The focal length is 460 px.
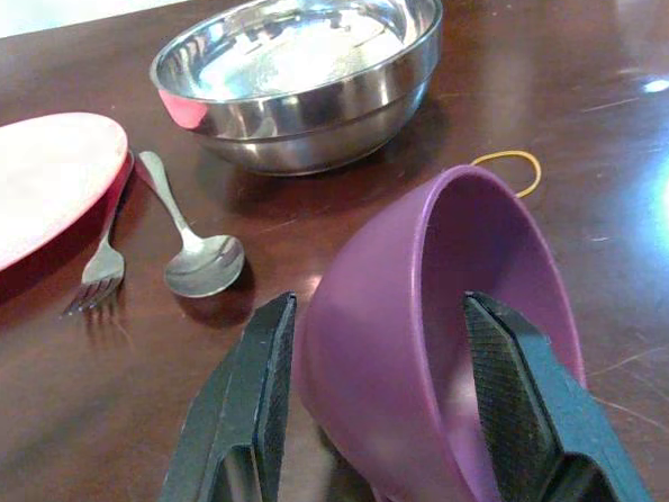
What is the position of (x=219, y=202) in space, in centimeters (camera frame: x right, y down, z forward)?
(-7.4, -3.1, 28.9)

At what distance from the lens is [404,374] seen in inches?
3.49

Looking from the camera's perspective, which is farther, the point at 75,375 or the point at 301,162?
the point at 301,162

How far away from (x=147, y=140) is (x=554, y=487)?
0.371 metres

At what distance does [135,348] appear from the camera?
21.9 centimetres

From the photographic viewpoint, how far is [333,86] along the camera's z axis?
8.74 inches

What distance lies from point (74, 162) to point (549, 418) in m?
0.378

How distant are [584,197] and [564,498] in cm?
20.2

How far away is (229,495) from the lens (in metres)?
0.065

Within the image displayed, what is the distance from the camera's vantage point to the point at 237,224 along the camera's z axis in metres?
0.271

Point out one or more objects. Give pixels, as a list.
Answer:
- purple cup (443, 343)

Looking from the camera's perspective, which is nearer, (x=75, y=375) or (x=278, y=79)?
(x=75, y=375)

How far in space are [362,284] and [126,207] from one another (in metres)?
0.246

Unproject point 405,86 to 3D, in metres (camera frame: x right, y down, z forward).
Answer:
(0.038, -0.089, 0.245)

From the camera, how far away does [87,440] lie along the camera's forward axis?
0.189 metres

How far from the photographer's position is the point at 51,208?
0.311m

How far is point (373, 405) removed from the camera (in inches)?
3.86

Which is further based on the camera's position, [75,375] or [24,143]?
[24,143]
